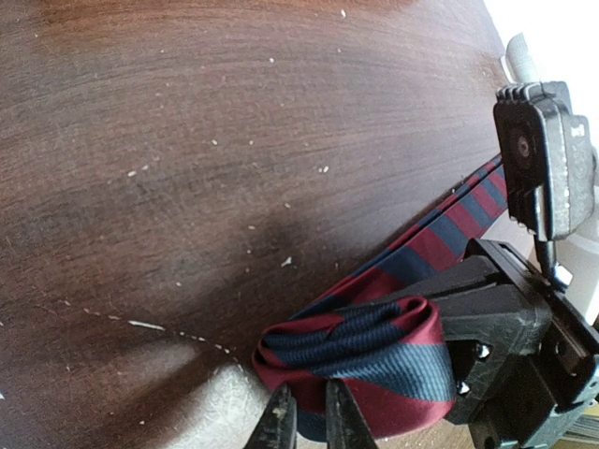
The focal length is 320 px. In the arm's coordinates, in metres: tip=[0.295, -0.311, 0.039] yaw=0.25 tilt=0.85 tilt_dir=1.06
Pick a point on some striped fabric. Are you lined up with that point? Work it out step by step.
Striped fabric: pixel (386, 348)
Spot straight below the gripper: (311, 394)
Gap right in the picture ≈ 0.010 m
Gap up in the picture ≈ 0.018 m
Picture right, in the arm's axes = (cos(yaw), sin(yaw)) = (cos(0.25), sin(0.25)) = (0.969, 0.247)
Picture up, in the arm's axes = (-sin(yaw), cos(yaw)) = (-0.247, 0.969)
Move = gap right · picture right + gap up · picture up = 0.010 · (0.969, 0.247) + 0.018 · (-0.247, 0.969) = (0.005, 0.020) m
New position = tip + move = (0.295, -0.311) + (0.005, 0.020) = (0.300, -0.291) m
Distance to move = √(0.005² + 0.020²) = 0.021 m
Lined up (within 0.02 m)? 0.021 ≥ 0.02, so no
